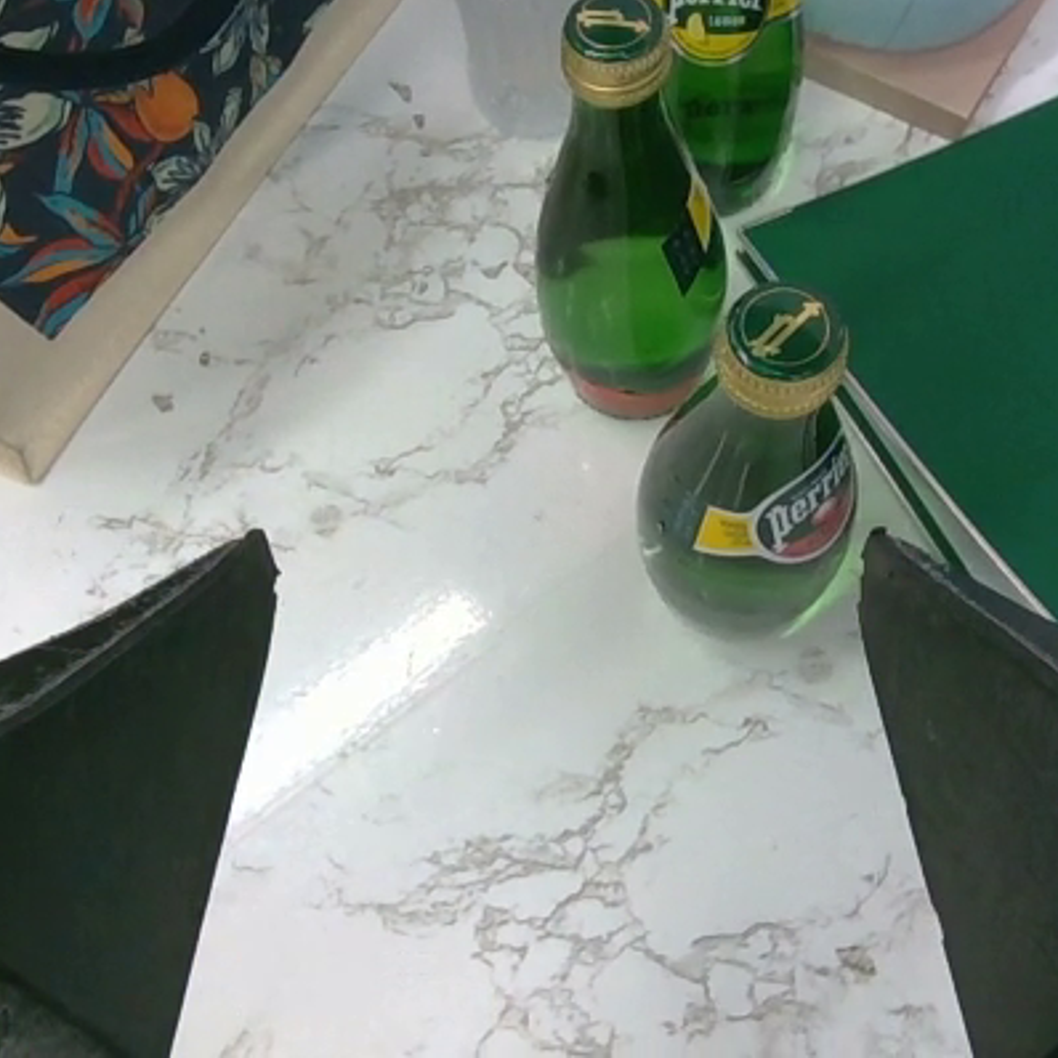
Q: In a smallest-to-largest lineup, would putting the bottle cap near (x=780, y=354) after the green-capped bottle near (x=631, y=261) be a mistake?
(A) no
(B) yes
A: B
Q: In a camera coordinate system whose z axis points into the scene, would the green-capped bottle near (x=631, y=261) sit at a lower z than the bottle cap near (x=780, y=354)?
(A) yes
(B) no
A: B
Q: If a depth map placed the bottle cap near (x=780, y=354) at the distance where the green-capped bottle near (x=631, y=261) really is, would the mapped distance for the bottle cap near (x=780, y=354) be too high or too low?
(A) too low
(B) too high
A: B
